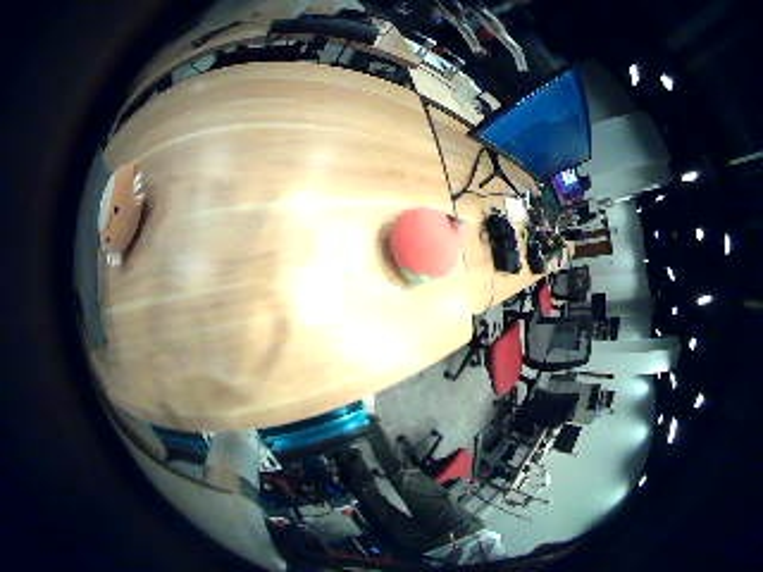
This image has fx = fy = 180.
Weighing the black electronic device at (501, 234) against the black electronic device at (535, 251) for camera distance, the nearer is the black electronic device at (501, 234).
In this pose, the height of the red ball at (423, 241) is 95 millimeters.
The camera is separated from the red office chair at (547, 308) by 1638 millimeters.
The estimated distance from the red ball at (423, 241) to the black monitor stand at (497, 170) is 712 millimeters.
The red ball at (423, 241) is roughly 112 millimeters across.
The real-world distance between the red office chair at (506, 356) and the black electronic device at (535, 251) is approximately 724 millimeters.
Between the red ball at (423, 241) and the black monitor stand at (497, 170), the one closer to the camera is the red ball.
